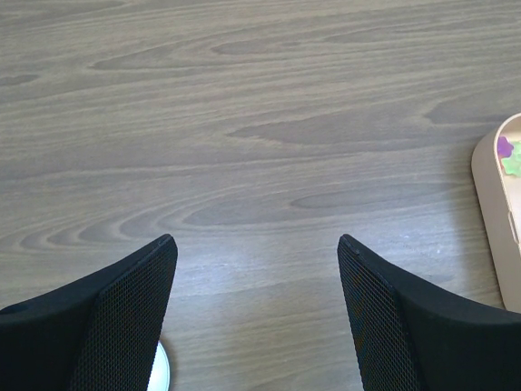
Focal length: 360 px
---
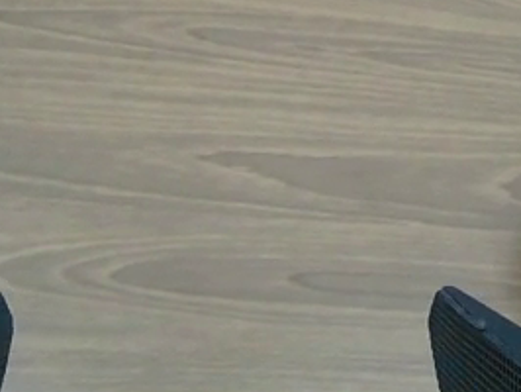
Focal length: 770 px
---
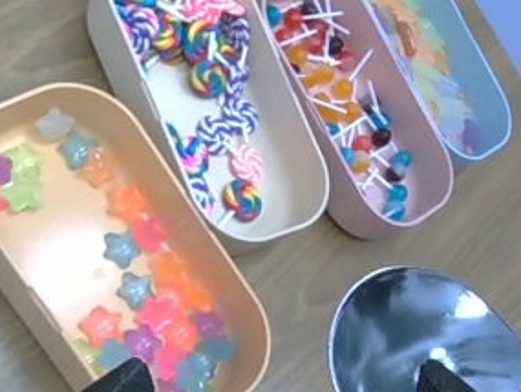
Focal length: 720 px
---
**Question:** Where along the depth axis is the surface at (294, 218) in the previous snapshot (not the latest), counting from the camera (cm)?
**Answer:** 43.5 cm

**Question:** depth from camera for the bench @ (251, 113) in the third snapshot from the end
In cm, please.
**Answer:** 34.0 cm

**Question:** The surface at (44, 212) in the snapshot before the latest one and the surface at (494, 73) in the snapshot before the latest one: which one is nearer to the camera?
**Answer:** The surface at (44, 212) in the snapshot before the latest one

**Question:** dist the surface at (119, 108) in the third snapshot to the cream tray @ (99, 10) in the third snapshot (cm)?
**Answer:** 6.8 cm

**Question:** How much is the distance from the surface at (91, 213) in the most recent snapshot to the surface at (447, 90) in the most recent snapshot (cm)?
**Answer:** 33.2 cm

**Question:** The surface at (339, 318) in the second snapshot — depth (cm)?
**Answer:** 41.0 cm

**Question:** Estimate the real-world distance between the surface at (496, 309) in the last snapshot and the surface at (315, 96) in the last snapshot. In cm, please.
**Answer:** 22.7 cm

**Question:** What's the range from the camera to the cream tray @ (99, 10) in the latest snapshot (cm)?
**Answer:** 42.5 cm

